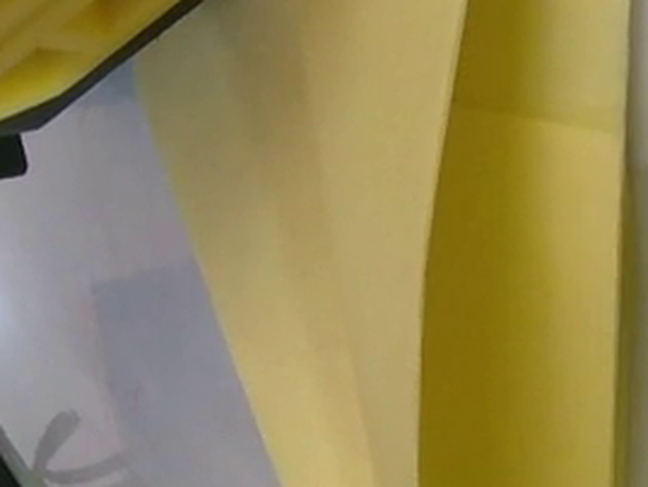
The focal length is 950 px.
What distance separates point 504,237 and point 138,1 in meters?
0.046

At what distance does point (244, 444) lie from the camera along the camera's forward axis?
155 millimetres

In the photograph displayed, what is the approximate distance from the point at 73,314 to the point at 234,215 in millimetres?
111

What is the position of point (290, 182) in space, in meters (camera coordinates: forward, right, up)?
(0.120, -0.004, 0.007)

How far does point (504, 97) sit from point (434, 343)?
0.089 feet

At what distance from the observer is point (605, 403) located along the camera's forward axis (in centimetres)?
7.6

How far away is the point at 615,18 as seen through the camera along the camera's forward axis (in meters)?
0.070

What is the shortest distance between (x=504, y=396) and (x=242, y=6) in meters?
0.061

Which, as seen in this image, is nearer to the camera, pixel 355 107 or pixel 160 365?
pixel 355 107

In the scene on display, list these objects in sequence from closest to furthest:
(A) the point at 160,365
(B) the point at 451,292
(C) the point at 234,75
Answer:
(B) the point at 451,292, (C) the point at 234,75, (A) the point at 160,365

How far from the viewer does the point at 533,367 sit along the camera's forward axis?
83 millimetres

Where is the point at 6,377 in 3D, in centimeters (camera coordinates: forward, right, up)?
(34.6, -11.3, -4.8)

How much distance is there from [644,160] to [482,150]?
1.9 cm

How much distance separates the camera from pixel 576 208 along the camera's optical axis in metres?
0.076

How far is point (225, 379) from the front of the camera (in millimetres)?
156

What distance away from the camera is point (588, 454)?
0.079m

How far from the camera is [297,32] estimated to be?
111 millimetres

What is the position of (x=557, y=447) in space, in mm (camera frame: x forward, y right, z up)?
(82, 21, -18)

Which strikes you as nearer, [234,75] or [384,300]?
[384,300]

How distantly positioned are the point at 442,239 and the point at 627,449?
0.028 metres

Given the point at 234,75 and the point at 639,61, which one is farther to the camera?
the point at 234,75

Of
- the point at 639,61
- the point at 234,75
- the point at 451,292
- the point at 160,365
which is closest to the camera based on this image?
the point at 639,61

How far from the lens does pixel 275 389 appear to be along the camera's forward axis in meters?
0.138
